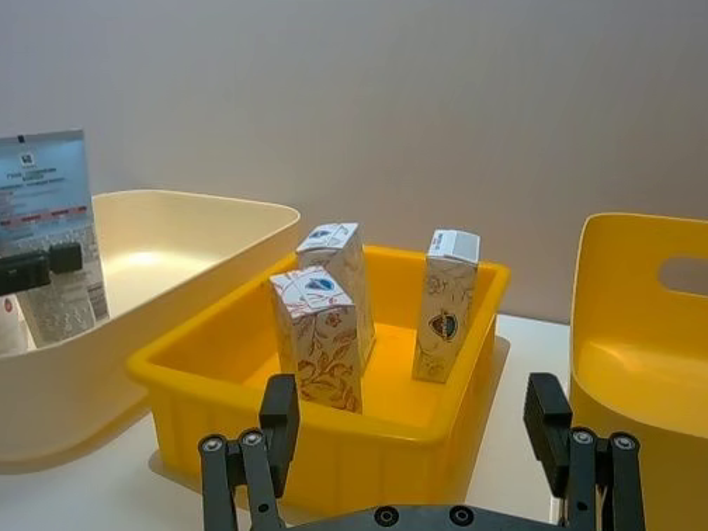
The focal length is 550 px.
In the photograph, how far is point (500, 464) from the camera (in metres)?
0.334

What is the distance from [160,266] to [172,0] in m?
0.276

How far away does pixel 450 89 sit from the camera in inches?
18.92

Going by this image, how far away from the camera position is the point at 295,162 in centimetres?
56.6

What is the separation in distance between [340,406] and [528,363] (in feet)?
0.625

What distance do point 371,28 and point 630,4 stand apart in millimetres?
209

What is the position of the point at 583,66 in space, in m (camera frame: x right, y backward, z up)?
(0.183, -0.434, 0.158)

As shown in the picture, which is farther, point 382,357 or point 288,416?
point 382,357

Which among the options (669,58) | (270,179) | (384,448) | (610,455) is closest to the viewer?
(610,455)

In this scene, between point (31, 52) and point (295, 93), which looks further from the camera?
point (31, 52)

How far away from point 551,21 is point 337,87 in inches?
7.65

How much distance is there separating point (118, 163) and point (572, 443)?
63.8cm

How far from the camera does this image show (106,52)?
613 millimetres

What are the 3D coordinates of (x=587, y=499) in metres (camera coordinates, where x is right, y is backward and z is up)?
(0.057, -0.131, -0.058)

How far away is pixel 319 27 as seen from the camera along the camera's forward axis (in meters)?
0.508

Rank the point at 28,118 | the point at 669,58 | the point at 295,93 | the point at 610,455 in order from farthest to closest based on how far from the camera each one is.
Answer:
the point at 28,118 → the point at 295,93 → the point at 669,58 → the point at 610,455

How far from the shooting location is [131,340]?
1.154 feet

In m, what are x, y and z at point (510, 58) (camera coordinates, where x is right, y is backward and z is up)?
(0.129, -0.453, 0.171)

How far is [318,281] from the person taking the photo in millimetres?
323

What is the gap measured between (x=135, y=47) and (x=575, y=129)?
0.453m

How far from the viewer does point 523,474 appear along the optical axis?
32.5cm

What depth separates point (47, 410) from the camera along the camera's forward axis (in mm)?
316

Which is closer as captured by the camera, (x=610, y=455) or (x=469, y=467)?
(x=610, y=455)
